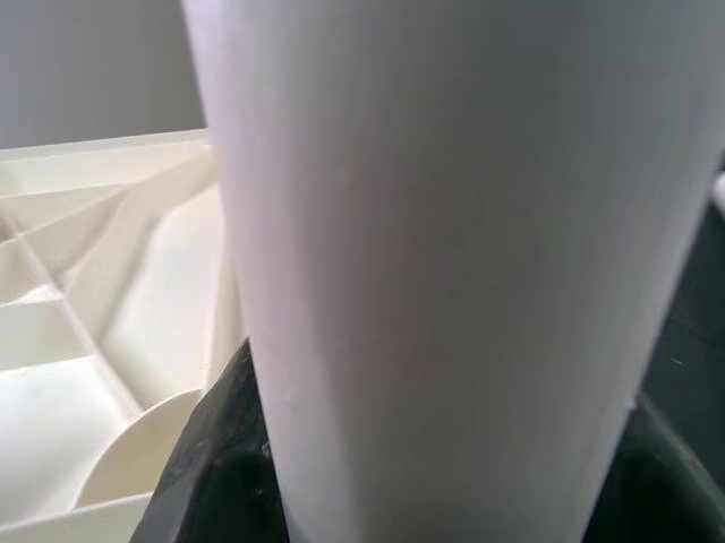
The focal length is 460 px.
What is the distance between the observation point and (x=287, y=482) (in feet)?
0.202

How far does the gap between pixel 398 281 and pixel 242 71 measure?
2.7cm

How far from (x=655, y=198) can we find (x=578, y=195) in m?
0.014

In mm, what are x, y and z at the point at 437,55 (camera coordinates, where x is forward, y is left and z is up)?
(40, -7, 18)

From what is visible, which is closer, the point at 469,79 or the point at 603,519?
the point at 469,79

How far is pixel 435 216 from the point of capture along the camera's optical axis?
0.146 ft

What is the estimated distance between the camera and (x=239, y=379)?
67 millimetres

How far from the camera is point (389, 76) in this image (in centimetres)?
4.2

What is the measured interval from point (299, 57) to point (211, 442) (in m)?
0.049

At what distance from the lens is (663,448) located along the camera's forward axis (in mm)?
60

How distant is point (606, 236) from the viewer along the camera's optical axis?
49mm

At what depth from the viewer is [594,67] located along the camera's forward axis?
41 millimetres

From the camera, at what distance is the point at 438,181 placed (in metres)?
0.044

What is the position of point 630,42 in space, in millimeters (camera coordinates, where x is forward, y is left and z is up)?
(41, -24, 20)

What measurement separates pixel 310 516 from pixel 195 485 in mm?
16

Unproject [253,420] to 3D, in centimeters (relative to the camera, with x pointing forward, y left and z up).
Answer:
(6.3, 1.5, -2.2)

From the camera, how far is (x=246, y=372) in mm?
68
